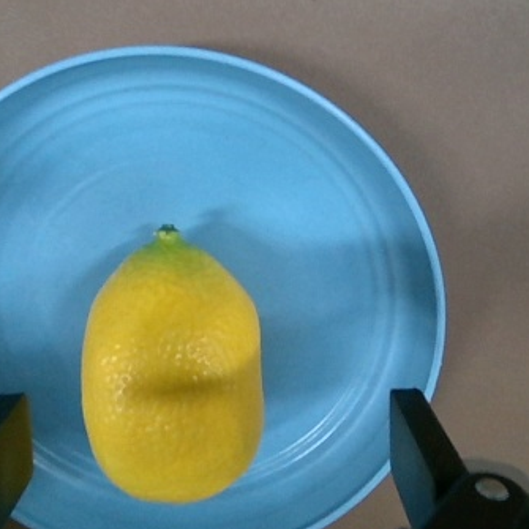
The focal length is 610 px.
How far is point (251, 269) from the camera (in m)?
0.22
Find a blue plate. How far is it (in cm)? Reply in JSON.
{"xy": [109, 146], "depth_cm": 21.5}
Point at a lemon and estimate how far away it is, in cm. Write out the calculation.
Position in the image: (172, 343)
Opposite edges: (164, 226), (177, 502)
Apparent size = √((177 − 164)² + (502 − 226)²) = 276 px
True size ≈ 8.5 cm
Depth = focal length × true size / apparent size = 610 × 8.5 / 276 = 18.8 cm
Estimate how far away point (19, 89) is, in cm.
19.7
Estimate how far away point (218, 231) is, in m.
0.22
